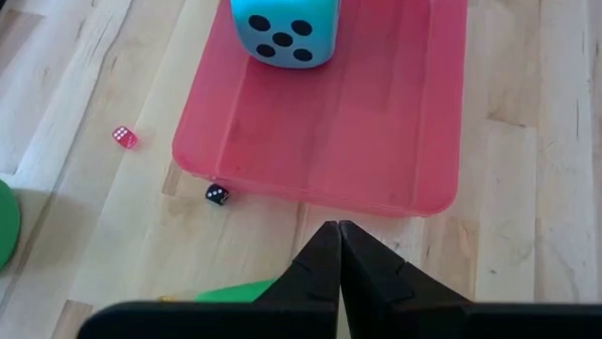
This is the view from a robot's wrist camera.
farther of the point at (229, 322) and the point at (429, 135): The point at (429, 135).
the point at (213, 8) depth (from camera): 33 cm.
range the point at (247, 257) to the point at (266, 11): 19 cm.
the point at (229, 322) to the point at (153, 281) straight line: 25 cm.
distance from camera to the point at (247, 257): 26 cm.
